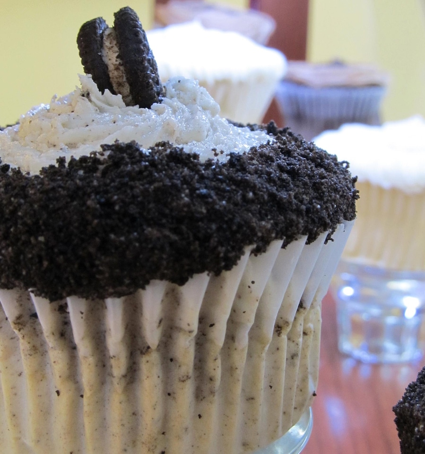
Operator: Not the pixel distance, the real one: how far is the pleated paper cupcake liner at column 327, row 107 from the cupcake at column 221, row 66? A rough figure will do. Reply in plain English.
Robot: Close to 139 millimetres.
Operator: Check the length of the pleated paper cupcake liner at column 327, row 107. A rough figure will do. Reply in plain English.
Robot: I'd guess 61 millimetres.
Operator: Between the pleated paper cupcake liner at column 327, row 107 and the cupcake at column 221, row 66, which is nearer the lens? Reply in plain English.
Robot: The cupcake is nearer.
